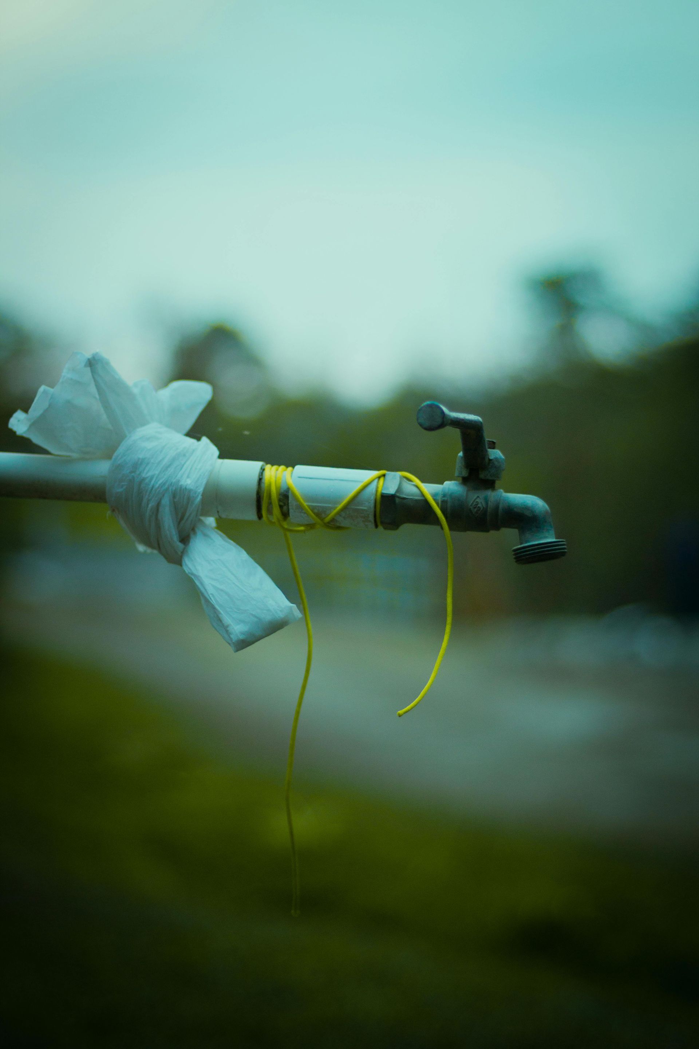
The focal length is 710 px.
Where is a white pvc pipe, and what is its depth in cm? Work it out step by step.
Position in the image: (333, 494)
Edges: (296, 487), (374, 503)
Apparent size = sqrt((374 - 296)^2 + (503 - 487)^2) = 80 px
Physical size: about 4.1 cm
Depth = focal length * physical size / apparent size = 710 * 4.1 / 80 = 36.4 cm
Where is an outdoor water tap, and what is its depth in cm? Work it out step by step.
Position in the image: (473, 493)
Edges: (387, 474), (565, 550)
Apparent size = sqrt((565 - 387)^2 + (550 - 474)^2) = 194 px
Physical size: about 9.7 cm
Depth = focal length * physical size / apparent size = 710 * 9.7 / 194 = 35.5 cm
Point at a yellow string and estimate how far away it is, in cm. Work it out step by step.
Position in the image: (328, 522)
Edges: (297, 916), (363, 482)
Apparent size = sqrt((363 - 297)^2 + (916 - 482)^2) = 439 px
Physical size: about 22.6 cm
Depth = focal length * physical size / apparent size = 710 * 22.6 / 439 = 36.6 cm
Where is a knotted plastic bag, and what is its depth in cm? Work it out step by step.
Position in the image: (158, 484)
Edges: (66, 364), (271, 633)
Apparent size = sqrt((271 - 66)^2 + (633 - 364)^2) = 338 px
Physical size: about 17.7 cm
Depth = focal length * physical size / apparent size = 710 * 17.7 / 338 = 37.2 cm
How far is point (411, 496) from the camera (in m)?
0.358
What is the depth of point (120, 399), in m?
0.394
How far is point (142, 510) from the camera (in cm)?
36.5
